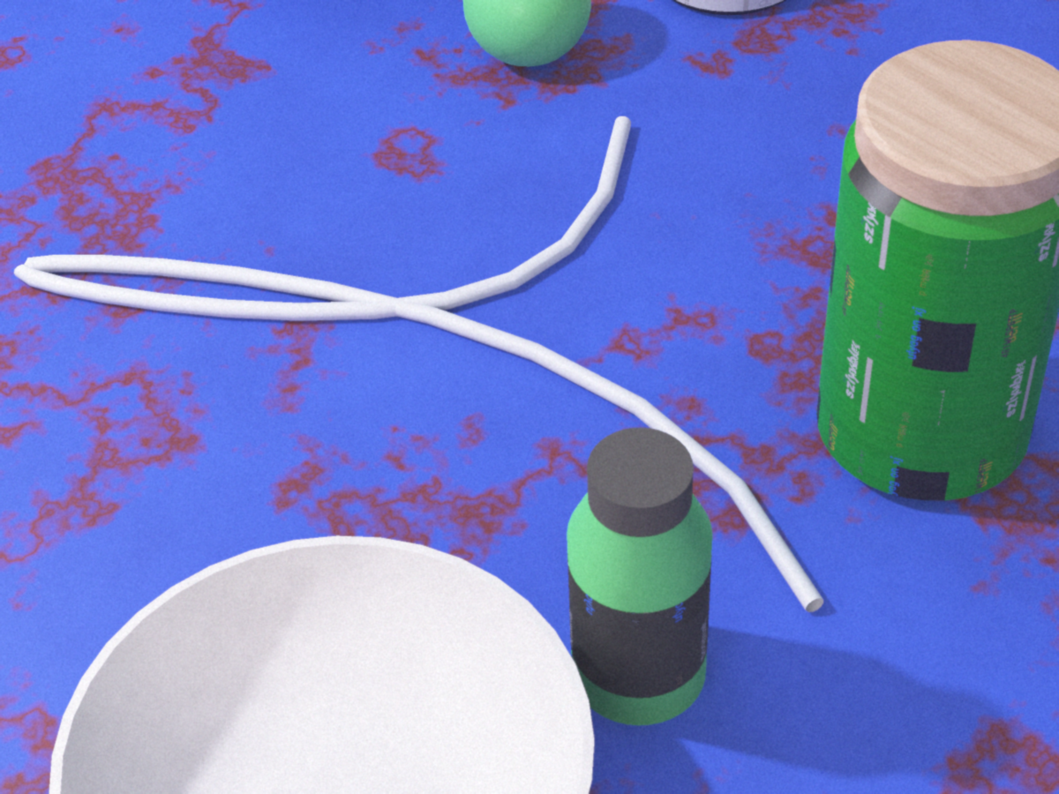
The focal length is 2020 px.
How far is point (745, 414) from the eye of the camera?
713 mm

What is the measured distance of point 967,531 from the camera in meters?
0.673

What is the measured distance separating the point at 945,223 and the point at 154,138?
0.368 m

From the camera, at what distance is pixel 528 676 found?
23.79 inches

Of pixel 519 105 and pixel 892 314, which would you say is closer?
pixel 892 314

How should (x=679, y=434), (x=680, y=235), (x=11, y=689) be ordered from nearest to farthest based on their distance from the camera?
(x=11, y=689) → (x=679, y=434) → (x=680, y=235)

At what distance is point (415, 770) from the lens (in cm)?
61.3

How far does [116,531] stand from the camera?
0.686 meters

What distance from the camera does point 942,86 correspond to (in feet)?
1.985

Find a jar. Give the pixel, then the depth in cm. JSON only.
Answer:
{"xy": [943, 271], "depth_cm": 59.9}

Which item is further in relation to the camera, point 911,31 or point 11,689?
point 911,31

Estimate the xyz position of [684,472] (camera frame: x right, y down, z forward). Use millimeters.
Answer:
(43, 21, 566)

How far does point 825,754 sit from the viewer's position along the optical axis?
616 mm

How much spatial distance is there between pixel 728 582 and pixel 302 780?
0.154 metres

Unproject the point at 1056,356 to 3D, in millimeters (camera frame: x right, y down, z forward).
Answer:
(190, -14, 726)

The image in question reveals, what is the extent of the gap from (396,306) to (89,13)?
0.795ft

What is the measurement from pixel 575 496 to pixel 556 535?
18 millimetres

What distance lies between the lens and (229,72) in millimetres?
855
